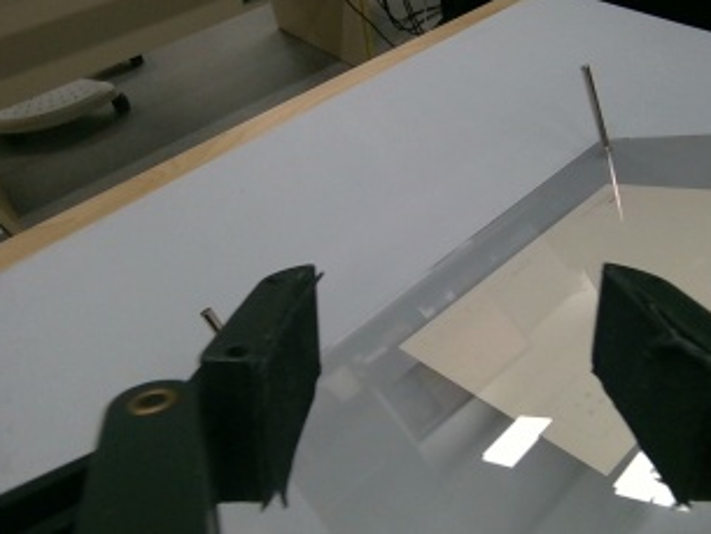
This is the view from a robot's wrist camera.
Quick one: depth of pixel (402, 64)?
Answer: 20.5 inches
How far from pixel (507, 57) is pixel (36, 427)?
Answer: 19.4 inches
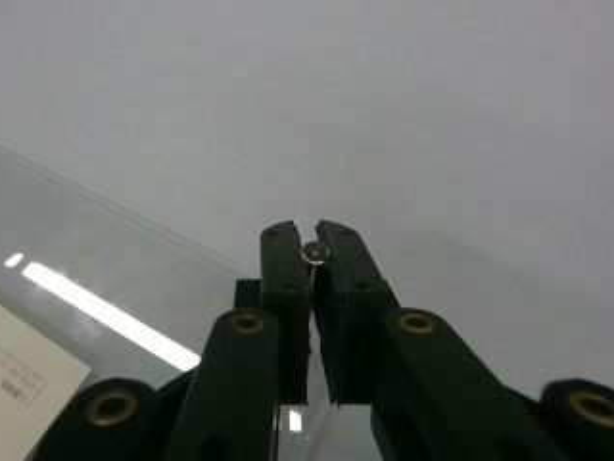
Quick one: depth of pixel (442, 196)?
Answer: 6.8 inches
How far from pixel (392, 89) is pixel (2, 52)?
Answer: 7.7 inches
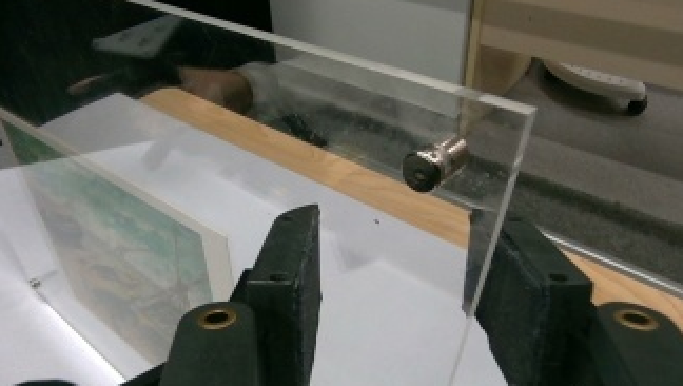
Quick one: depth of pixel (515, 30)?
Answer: 49.4 inches
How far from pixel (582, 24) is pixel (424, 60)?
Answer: 17.9 inches
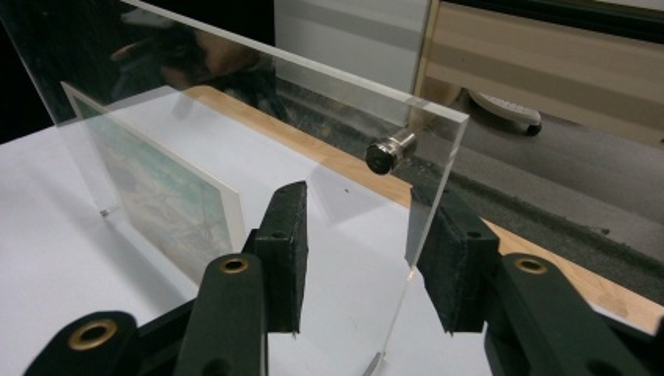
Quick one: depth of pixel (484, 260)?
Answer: 2.9 inches
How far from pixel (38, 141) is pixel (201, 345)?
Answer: 22.7 inches
